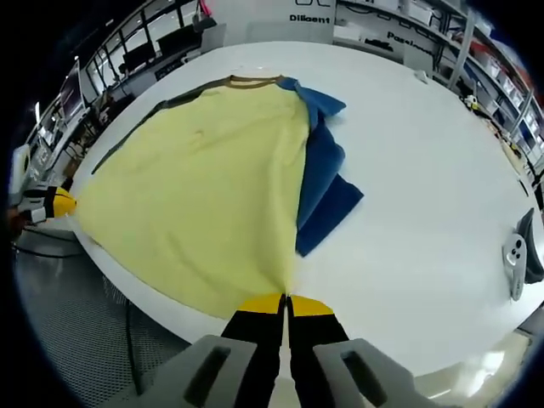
depth from camera for the blue sleeve at (x=325, y=191)
Options: 8 cm | 16 cm
Answer: 16 cm
Depth to the spot at pixel (x=281, y=174), please.
Options: 10 cm | 17 cm
Answer: 17 cm
Tell me the distance from the viewpoint to the spot at pixel (x=134, y=236).
Options: 15 cm | 8 cm
Answer: 15 cm
Please tell me the depth of the spot at pixel (x=252, y=149) as seen from the camera.
Options: 56 cm | 33 cm | 19 cm
Answer: 19 cm
camera to the spot at pixel (x=214, y=311) distance pls
Options: 13 cm | 28 cm | 6 cm
Answer: 13 cm
I want to know how far the blue sleeve at (x=325, y=191) is from the spot at pixel (x=281, y=174).
Options: 6 cm | 3 cm | 4 cm | 9 cm
Answer: 4 cm
